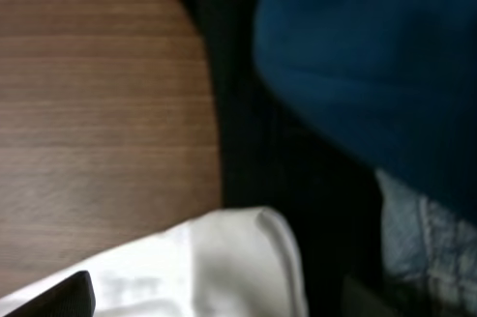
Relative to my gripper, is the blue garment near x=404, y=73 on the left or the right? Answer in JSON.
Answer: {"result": "right"}
